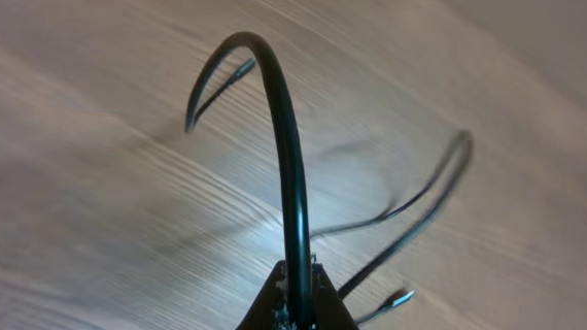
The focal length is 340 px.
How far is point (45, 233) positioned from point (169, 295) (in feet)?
0.416

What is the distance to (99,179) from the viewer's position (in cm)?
33.2

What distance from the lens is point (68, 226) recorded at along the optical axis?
0.321 meters

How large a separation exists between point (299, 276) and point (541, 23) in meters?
0.624

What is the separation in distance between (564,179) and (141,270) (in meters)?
0.570

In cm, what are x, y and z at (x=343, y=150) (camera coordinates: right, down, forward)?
(6.0, -1.8, 39.7)

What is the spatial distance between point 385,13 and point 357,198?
0.249 meters

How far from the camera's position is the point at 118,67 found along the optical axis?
351 mm

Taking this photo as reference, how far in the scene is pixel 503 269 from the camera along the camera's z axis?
42.7 centimetres

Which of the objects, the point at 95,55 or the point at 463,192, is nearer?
the point at 95,55

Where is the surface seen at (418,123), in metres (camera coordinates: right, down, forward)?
(0.162, -0.054, 0.426)

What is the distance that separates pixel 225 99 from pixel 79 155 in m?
0.153

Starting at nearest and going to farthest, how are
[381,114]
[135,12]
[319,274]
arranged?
[319,274]
[135,12]
[381,114]

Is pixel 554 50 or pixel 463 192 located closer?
pixel 463 192

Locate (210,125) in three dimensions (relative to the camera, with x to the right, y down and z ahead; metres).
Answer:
(-0.089, -0.043, 0.365)

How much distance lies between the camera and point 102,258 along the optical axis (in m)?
0.324

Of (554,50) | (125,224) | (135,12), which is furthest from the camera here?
(554,50)

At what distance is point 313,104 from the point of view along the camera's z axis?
15.58 inches

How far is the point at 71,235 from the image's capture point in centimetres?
32.1

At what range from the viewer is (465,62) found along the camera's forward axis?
45.8cm

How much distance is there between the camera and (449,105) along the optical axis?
44.2 cm

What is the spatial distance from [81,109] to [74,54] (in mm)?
59
